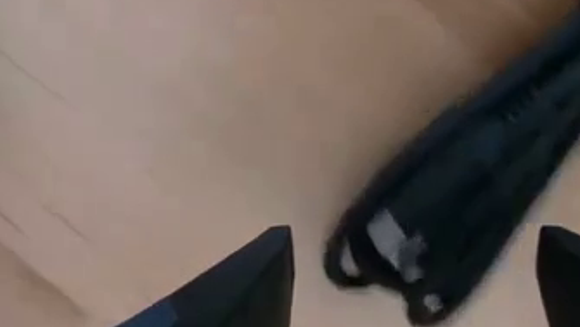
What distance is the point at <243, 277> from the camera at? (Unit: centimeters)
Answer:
~8.1 cm
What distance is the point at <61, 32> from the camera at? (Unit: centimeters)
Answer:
~13.0 cm
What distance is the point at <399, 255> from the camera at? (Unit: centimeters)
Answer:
~11.6 cm
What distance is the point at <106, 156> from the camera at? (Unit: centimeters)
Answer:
~13.8 cm
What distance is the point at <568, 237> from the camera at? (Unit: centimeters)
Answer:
~9.3 cm
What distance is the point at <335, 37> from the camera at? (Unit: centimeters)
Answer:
~12.4 cm
